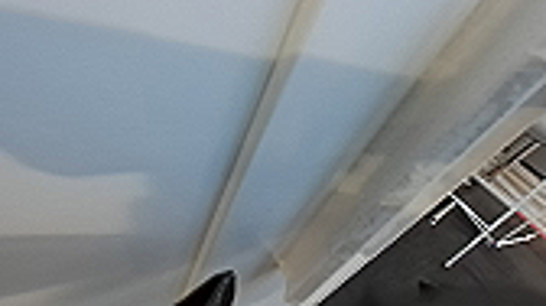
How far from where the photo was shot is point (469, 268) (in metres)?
1.56

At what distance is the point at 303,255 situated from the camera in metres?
0.18

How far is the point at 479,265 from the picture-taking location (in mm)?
1607

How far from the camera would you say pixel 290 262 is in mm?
193

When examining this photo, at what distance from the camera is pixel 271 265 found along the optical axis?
0.727ft

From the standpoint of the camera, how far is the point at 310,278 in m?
0.17
